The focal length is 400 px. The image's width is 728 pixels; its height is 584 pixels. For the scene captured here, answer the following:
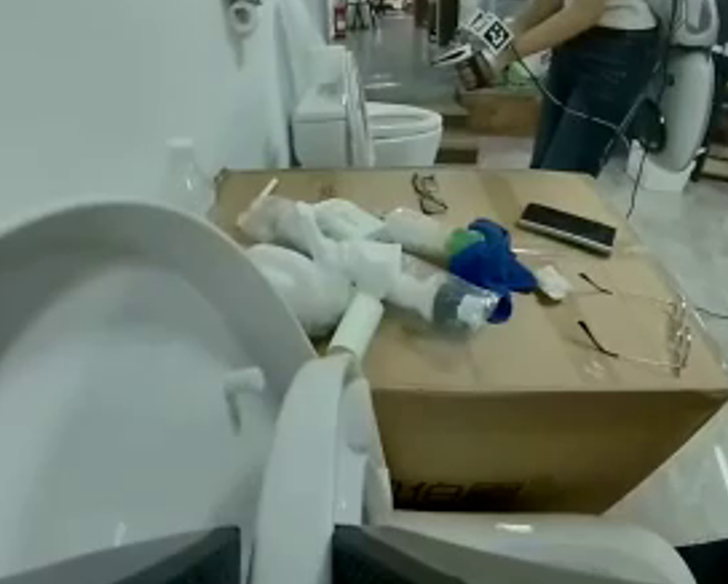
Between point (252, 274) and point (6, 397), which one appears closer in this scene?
point (6, 397)

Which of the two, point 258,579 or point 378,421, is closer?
point 258,579

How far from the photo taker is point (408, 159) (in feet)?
5.65

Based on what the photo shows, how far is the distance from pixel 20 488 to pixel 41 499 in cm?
1.1

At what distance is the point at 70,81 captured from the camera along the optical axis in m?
0.35

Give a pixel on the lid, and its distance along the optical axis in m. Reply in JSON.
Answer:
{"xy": [25, 432], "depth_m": 0.083}

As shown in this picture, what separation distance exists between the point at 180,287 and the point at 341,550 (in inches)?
4.92

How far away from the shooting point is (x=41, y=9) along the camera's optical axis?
291 mm

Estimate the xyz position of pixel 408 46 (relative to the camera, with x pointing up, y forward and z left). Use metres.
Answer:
(2.719, 4.223, -0.563)

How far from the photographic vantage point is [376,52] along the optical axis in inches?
158.96

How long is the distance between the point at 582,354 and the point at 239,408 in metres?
0.42

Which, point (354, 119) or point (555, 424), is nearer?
point (555, 424)

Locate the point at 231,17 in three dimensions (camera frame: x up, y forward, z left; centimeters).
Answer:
(70.5, 88.5, 30.5)

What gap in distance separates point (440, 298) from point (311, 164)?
27.15 inches

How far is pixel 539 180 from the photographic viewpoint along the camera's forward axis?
0.82 meters

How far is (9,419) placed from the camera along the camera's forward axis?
0.256 feet

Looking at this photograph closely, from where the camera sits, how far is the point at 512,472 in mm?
517

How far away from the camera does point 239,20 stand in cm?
89.8
